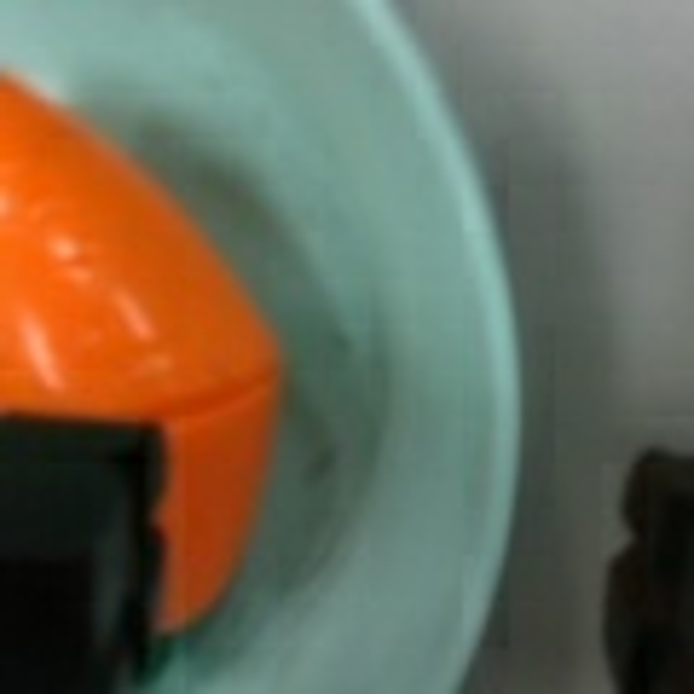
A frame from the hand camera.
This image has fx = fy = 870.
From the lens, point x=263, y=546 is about 13 cm away.
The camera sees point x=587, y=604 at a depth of 13 cm.
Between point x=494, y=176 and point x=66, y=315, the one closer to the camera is point x=66, y=315.
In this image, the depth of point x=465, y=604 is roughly 8 cm.
